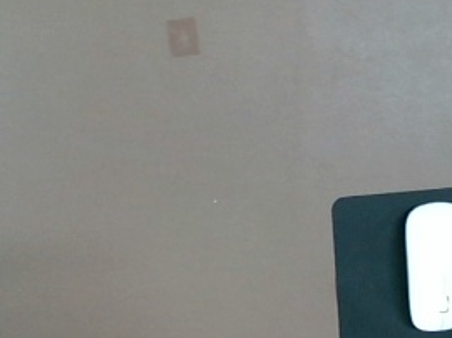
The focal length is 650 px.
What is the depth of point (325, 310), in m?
0.57
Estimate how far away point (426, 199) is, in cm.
55.6
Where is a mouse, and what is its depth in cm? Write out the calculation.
Pixel: (439, 230)
Opposite edges: (441, 201), (441, 330)
Apparent size = 330 - 201 = 129 px
True size ~ 11.2 cm
Depth = focal length * true size / apparent size = 650 * 11.2 / 129 = 56.4 cm
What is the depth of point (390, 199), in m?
0.56
